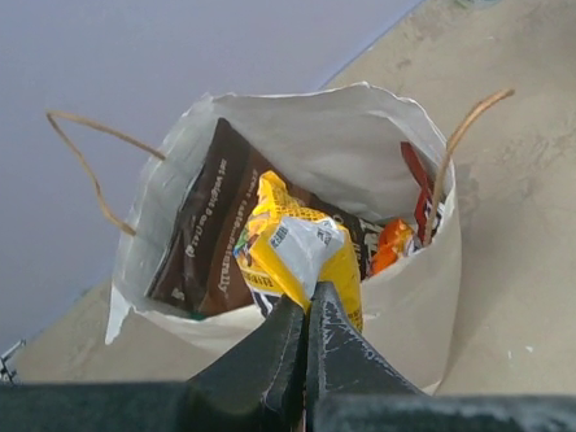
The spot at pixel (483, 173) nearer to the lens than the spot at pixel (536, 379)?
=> no
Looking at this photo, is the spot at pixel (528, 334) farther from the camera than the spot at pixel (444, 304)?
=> yes
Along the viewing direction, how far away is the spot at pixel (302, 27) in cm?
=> ~71.4 cm
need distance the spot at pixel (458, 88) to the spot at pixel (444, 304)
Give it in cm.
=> ~42.2 cm
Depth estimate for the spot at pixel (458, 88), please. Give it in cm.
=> ~70.7 cm
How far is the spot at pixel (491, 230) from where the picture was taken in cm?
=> ~59.2 cm
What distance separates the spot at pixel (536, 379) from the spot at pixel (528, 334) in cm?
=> ~4.8 cm
